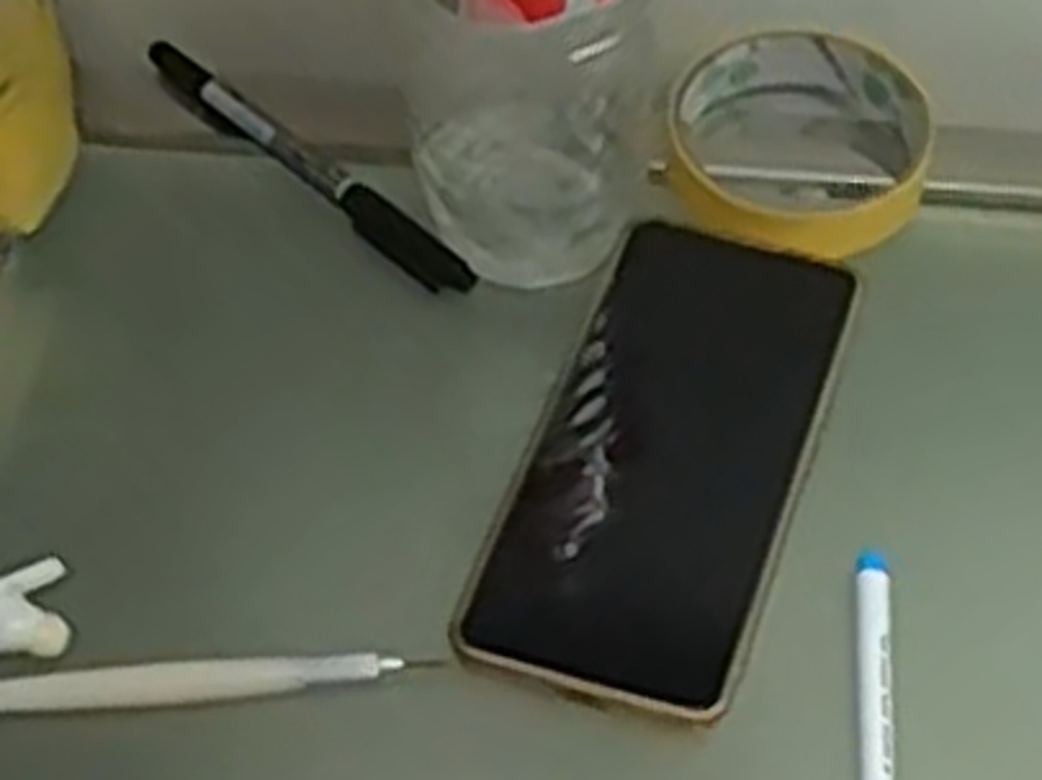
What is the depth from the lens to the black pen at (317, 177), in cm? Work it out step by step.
Edges: (147, 48), (470, 293)
True size across the view ≈ 12.7 cm
Apparent size = √((470 - 147)² + (293 - 48)²) = 405 px
Focal length ≈ 1720 px
Distance from the camera = focal length × true size / apparent size = 1720 × 12.7 / 405 = 53.9 cm
